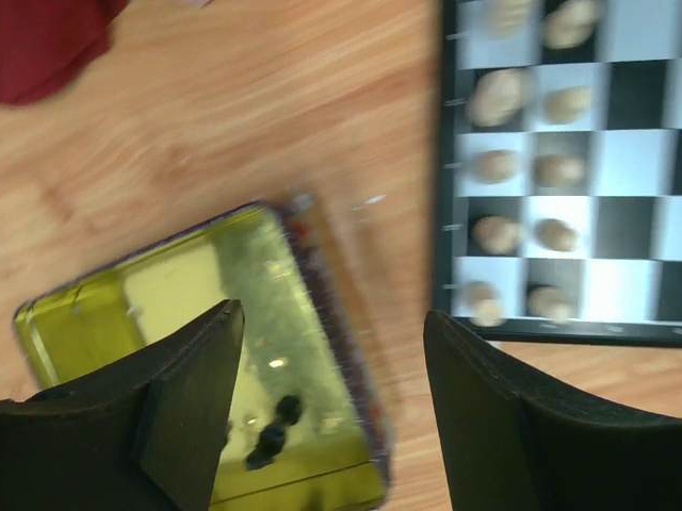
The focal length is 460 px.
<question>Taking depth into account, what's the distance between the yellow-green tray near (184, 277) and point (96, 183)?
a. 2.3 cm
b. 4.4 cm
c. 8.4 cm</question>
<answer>c.</answer>
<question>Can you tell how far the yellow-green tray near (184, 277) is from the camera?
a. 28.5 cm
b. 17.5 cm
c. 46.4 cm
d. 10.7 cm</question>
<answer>a.</answer>
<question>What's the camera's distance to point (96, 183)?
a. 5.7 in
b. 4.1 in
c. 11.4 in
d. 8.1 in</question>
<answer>c.</answer>
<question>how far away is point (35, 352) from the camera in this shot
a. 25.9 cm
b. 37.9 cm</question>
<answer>a.</answer>
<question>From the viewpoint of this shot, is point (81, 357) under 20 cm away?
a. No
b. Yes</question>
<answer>a.</answer>
